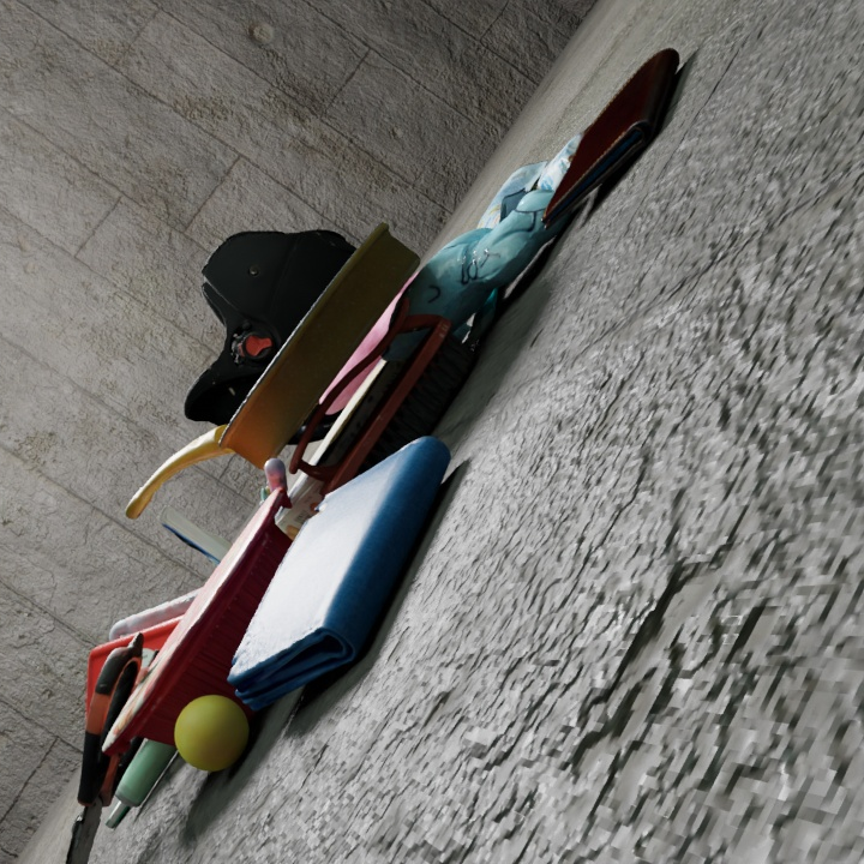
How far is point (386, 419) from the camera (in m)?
0.704
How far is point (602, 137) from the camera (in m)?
0.698
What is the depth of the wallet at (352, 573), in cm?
54.8
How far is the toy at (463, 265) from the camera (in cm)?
79.0
